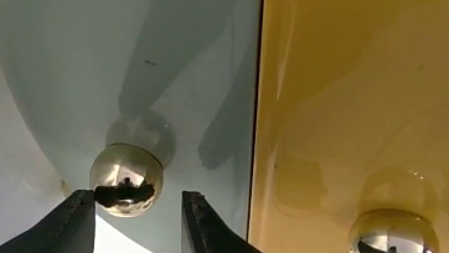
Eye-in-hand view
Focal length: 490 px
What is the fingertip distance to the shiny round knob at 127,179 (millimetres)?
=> 11 mm
